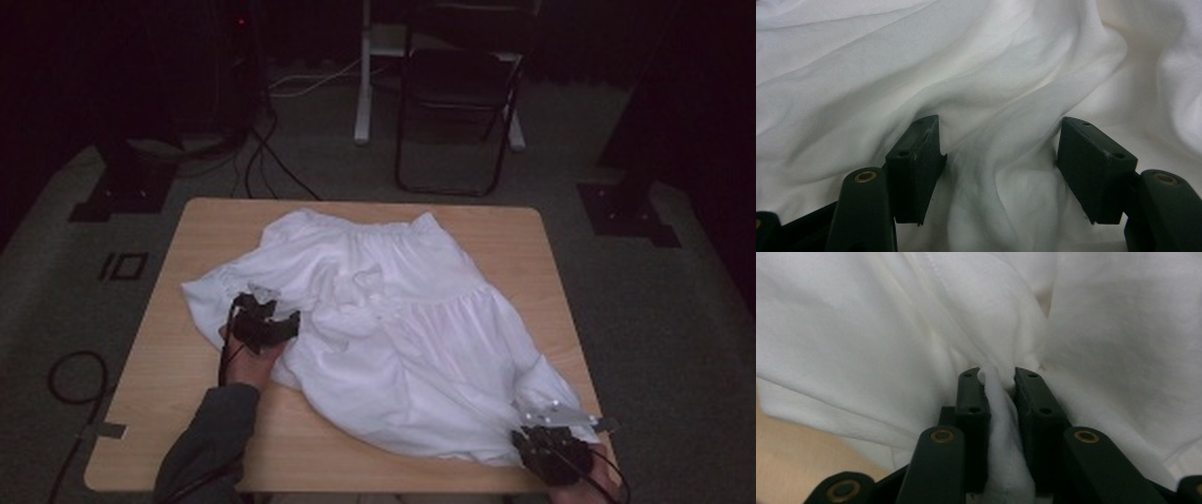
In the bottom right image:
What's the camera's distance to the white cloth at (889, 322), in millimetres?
123 millimetres.
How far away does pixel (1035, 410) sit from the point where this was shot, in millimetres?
79 millimetres.
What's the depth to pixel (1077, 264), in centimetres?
15.2 centimetres.
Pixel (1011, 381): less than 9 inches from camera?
Yep.
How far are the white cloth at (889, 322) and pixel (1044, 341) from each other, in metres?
0.077 metres.
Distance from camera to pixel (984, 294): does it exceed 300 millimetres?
Nope.
